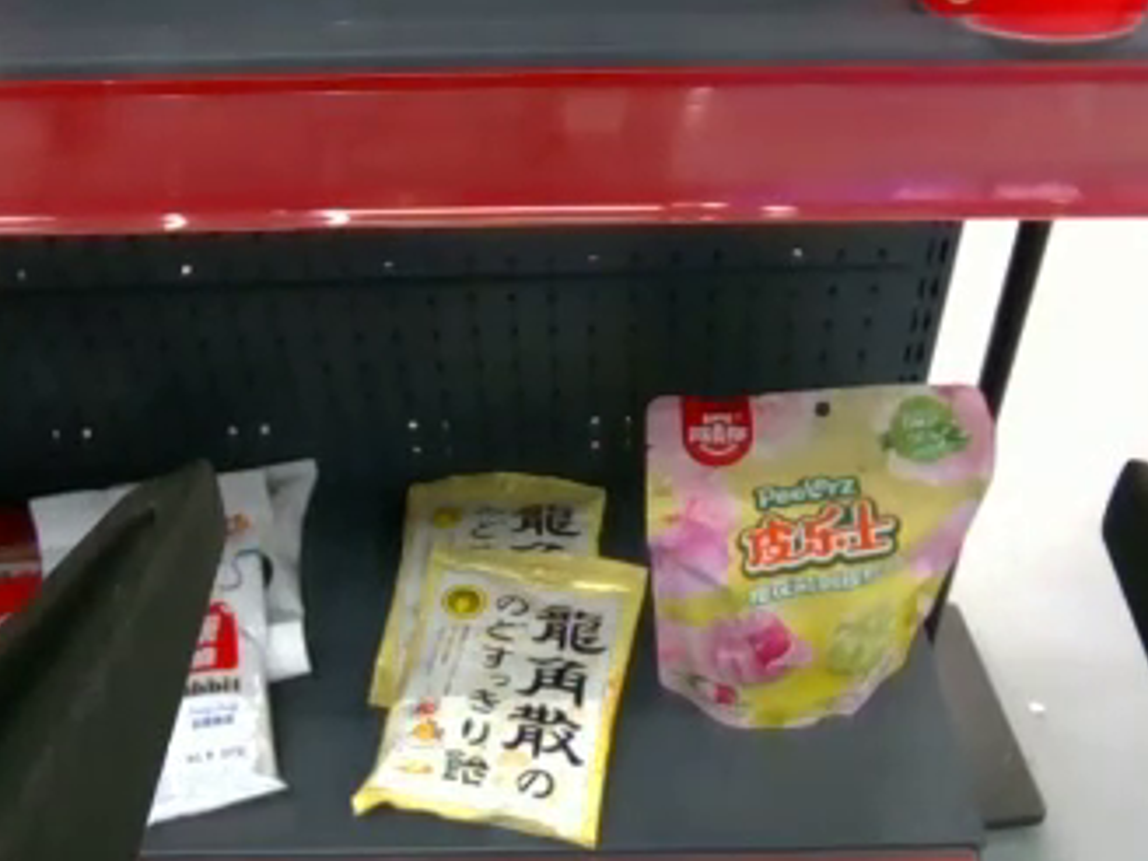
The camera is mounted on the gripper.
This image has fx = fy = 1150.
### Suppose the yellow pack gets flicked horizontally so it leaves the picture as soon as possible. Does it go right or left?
right

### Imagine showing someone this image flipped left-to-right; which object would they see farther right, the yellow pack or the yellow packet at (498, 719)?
the yellow packet

